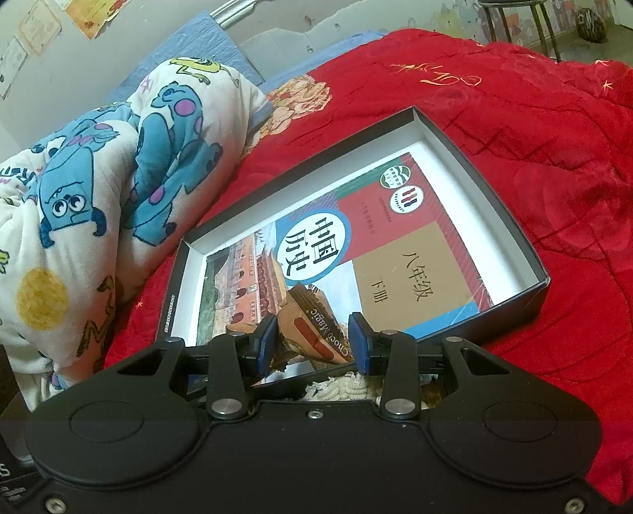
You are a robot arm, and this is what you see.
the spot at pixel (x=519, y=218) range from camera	17.1 centimeters.
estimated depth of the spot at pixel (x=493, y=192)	15.5 centimeters.
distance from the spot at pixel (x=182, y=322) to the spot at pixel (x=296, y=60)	108.1 centimeters.
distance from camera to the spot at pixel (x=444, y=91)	29.5 centimeters.
